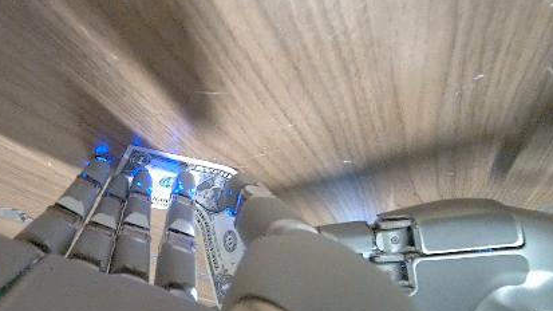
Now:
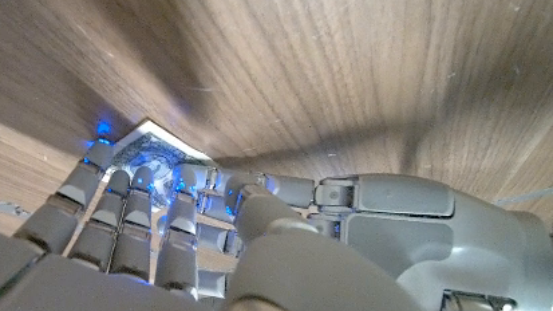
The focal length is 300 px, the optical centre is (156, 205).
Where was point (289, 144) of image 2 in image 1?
[303, 150]
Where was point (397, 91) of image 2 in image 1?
[418, 95]
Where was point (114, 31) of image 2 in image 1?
[118, 32]
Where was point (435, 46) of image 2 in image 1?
[462, 45]
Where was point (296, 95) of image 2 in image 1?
[310, 99]
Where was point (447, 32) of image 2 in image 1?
[475, 31]
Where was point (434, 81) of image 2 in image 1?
[459, 83]
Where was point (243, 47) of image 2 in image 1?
[253, 48]
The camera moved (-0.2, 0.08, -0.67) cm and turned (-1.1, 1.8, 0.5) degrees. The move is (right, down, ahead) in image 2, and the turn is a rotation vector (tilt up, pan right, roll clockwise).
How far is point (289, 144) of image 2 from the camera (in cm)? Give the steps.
In image 1: (303, 150)
Lens distortion: small
Without the rotation = (303, 150) rotated by (1.1, -1.8, -0.5) degrees = (292, 144)
Shift in x = 292 - 289 = 3 px, too small to triangulate
Estimated depth ≈ 20.1 cm
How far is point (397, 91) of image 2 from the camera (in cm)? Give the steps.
In image 1: (418, 95)
Lens distortion: small, but non-square pixels can throw off triangulation
Estimated depth ≈ 16.8 cm
